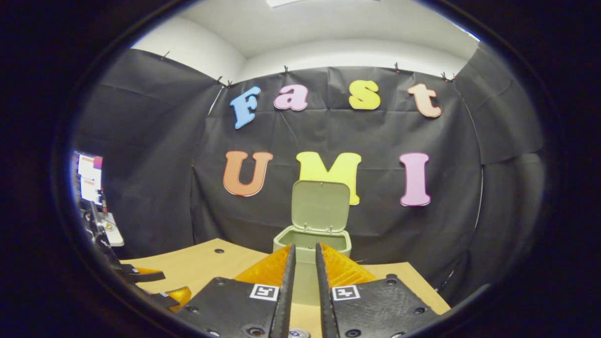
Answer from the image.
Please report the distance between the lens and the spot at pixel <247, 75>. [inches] I'd estimate 51.8in.
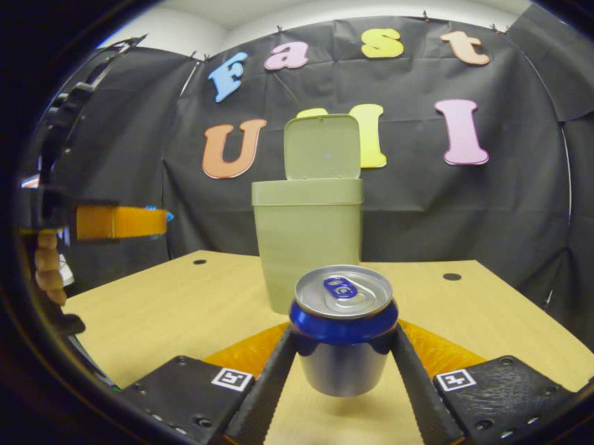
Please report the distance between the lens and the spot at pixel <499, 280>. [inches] I'd estimate 15.6in.
